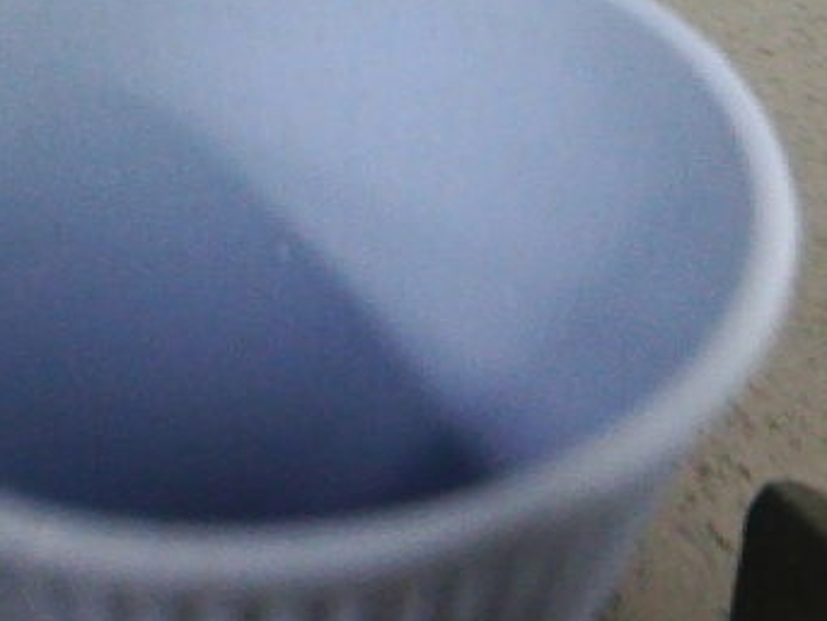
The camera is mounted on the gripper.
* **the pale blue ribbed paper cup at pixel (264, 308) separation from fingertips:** 1.6 inches
